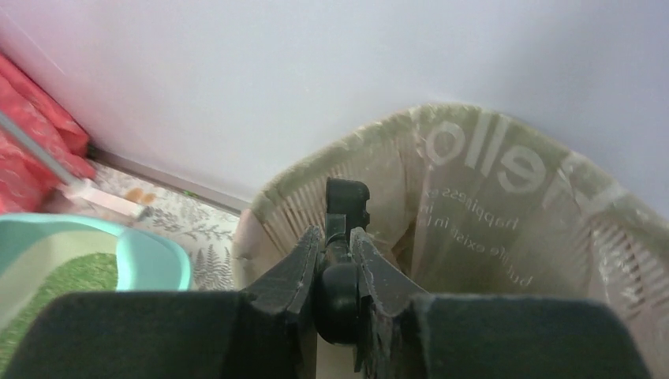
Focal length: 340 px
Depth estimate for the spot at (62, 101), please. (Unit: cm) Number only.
68
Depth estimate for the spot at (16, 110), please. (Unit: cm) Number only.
61
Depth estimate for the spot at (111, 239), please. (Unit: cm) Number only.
56
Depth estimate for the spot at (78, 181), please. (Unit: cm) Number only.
70
